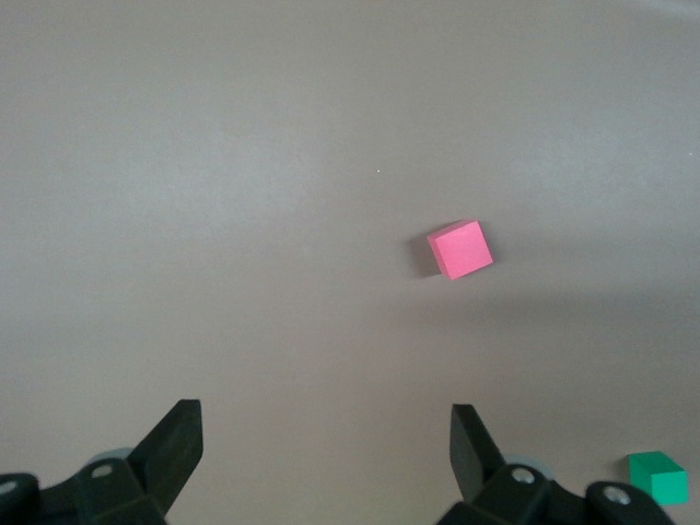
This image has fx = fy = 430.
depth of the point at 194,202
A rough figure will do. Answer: In camera coordinates, the point at 194,202 has a depth of 0.60 m.
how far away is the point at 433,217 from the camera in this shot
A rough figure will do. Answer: Seen from the camera, the point at 433,217 lies at a depth of 0.60 m.
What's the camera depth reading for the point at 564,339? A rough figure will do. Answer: Measured from the camera, the point at 564,339 is 0.62 m away.
